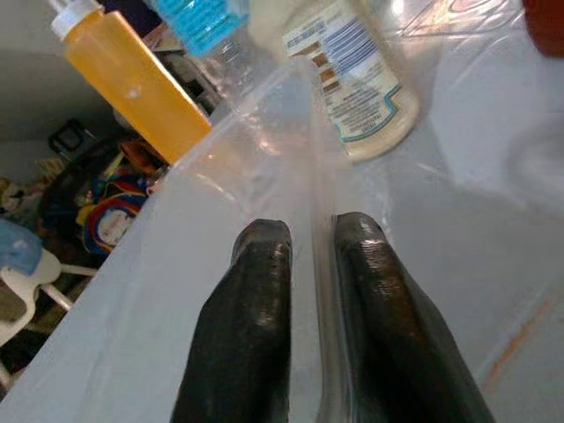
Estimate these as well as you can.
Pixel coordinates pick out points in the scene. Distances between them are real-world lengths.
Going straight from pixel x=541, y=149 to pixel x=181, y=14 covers eight inches.
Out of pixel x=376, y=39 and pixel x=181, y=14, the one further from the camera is pixel x=181, y=14.
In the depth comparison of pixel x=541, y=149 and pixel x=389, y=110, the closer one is pixel x=541, y=149.
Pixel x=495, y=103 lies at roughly seven inches from the camera.
